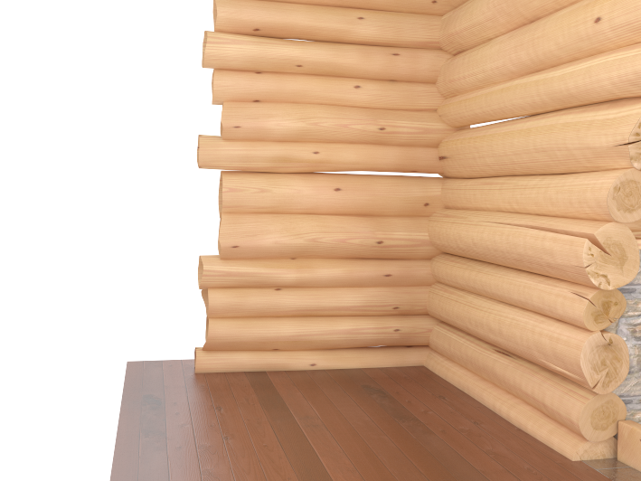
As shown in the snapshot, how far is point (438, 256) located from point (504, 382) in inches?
78.9

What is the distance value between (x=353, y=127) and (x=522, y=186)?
2110 mm

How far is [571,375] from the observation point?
547cm

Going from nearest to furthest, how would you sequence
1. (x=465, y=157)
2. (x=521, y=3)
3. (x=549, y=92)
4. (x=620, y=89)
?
(x=620, y=89) → (x=549, y=92) → (x=521, y=3) → (x=465, y=157)

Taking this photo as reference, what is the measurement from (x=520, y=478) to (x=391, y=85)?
4.37m

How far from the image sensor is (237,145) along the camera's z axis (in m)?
7.83

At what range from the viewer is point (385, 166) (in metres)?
8.19

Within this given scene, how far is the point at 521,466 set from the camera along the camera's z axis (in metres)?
5.25

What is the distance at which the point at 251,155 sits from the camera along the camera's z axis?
786cm

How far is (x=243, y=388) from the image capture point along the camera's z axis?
7.33 meters

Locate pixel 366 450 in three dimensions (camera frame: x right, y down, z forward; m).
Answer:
(0.32, 1.45, 5.58)

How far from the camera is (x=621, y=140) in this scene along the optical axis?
501 centimetres

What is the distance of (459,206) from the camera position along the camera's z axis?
310 inches

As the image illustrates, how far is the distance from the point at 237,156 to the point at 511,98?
2746 mm

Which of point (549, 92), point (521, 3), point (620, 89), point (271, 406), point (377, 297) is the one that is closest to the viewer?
point (620, 89)

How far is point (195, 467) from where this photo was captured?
524 centimetres

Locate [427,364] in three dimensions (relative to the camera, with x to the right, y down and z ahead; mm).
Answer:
(1100, 1281, 8243)

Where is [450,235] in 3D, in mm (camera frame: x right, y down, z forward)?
(1227, -47, 7494)

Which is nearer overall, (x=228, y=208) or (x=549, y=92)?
(x=549, y=92)

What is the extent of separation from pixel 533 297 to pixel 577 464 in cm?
128

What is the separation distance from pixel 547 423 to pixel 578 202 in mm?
1645

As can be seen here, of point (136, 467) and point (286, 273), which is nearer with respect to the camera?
point (136, 467)

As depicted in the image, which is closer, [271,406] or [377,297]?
[271,406]
